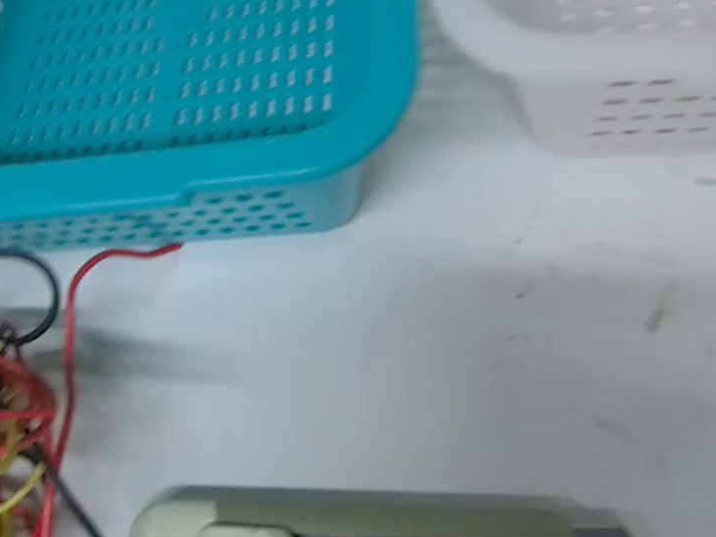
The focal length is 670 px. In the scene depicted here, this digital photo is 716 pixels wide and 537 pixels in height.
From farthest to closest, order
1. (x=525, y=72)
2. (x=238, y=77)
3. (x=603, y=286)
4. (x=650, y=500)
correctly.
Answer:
(x=238, y=77), (x=603, y=286), (x=650, y=500), (x=525, y=72)

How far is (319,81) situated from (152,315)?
0.124 m

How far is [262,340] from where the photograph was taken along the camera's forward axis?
265mm

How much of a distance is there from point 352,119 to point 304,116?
0.135 m

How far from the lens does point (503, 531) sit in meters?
0.219

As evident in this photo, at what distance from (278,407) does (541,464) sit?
0.094 m

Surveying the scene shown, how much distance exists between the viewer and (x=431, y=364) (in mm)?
251

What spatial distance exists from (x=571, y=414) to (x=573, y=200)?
7.8cm

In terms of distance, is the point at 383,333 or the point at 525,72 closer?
the point at 525,72

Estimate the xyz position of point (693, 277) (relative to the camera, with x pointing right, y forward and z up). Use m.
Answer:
(0.120, 0.247, -0.002)

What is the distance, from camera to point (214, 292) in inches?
10.87

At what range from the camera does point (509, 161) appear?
0.905 feet

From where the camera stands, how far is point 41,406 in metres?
0.236

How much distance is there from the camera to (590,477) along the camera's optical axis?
9.02 inches

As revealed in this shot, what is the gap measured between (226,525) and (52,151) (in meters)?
0.190

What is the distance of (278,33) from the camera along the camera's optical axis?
1.061 feet

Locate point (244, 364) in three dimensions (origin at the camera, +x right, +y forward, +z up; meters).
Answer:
(-0.045, 0.263, -0.034)

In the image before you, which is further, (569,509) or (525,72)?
(569,509)

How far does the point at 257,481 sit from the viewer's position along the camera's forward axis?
9.65 inches

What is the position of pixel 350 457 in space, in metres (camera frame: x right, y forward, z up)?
(-0.003, 0.243, -0.061)

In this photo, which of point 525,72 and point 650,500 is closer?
point 525,72

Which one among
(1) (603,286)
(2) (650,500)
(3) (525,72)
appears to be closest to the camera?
(3) (525,72)

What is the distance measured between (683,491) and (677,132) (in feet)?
0.361
